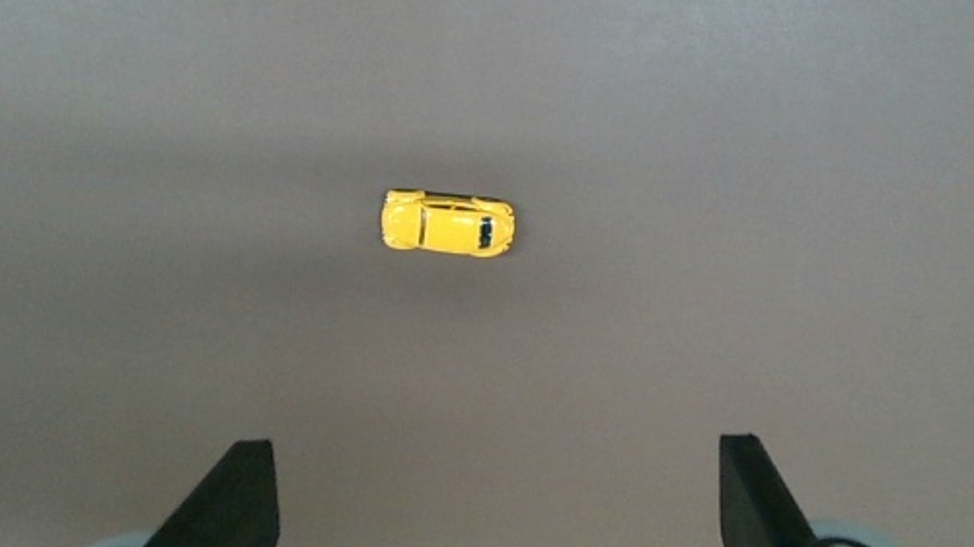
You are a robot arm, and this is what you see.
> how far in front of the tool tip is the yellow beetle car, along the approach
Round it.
41 cm
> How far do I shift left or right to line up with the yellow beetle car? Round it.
left: 6 cm
